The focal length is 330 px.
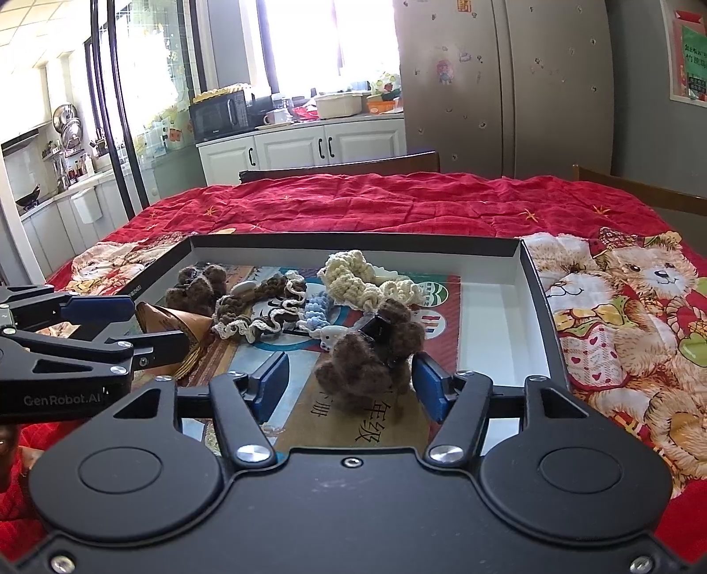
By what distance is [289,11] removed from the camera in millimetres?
1665

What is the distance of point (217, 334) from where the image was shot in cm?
22.5

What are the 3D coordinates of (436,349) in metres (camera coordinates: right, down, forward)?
(0.051, 0.043, 0.189)

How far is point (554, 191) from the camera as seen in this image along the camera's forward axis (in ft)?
1.343

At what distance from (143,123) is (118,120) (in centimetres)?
23.0

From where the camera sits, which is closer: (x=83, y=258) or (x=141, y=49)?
(x=83, y=258)

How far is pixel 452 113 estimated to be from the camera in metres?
1.115

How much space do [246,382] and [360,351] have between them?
4.8 cm

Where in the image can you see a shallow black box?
(354,242)

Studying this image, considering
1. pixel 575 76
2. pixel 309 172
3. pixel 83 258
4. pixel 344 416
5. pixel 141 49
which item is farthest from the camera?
pixel 141 49

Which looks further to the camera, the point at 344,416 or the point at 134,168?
the point at 134,168

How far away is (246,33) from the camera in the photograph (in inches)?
67.29

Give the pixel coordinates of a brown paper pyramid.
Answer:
[177,327]

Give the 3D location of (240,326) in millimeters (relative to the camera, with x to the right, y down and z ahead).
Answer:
(-72, 31, 206)

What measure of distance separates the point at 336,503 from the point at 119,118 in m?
2.020

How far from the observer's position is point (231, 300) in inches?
9.20

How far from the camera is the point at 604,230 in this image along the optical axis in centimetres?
28.7

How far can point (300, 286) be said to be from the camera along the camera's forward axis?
0.765 ft

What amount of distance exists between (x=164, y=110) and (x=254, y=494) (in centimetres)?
233.1
